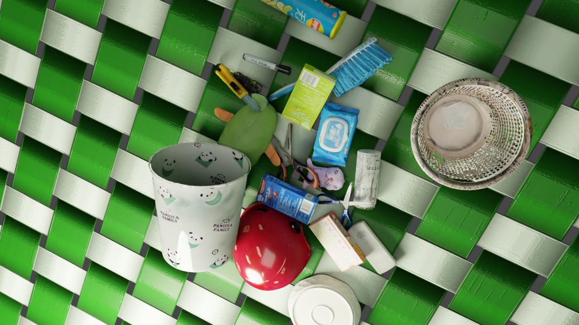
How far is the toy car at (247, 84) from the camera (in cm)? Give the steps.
Edges: (232, 74), (261, 89)
Physical size across the view ≈ 8.6 cm
Size in the image = √((261 − 232)² + (89 − 74)²) = 33 px
Focal length ≈ 420 px
Depth = focal length × physical size / size in the image = 420 × 8.6 / 33 = 109.5 cm
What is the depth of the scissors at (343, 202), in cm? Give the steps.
Edges: (317, 195), (352, 225)
Physical size across the view ≈ 11.8 cm
Size in the image = √((352 − 317)² + (225 − 195)²) = 46 px
Depth = focal length × physical size / size in the image = 420 × 11.8 / 46 = 107.7 cm
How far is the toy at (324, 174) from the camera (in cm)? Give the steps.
Edges: (307, 174), (344, 180)
Physical size across the view ≈ 10.0 cm
Size in the image = √((344 − 307)² + (180 − 174)²) = 37 px
Depth = focal length × physical size / size in the image = 420 × 10.0 / 37 = 113.5 cm
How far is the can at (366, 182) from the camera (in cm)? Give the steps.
Edges: (369, 149), (363, 208)
Physical size across the view ≈ 15.2 cm
Size in the image = √((369 − 363)² + (208 − 149)²) = 59 px
Depth = focal length × physical size / size in the image = 420 × 15.2 / 59 = 108.2 cm
